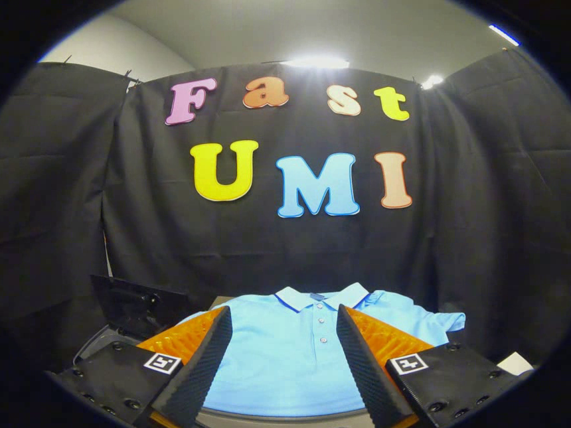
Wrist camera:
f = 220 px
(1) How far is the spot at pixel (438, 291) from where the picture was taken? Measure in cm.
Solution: about 72.9 centimetres
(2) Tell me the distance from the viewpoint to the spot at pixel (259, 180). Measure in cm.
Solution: about 97.0 centimetres
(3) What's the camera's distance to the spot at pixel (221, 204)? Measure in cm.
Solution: about 97.0 centimetres
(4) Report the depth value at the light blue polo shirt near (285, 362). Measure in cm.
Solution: about 20.8 centimetres
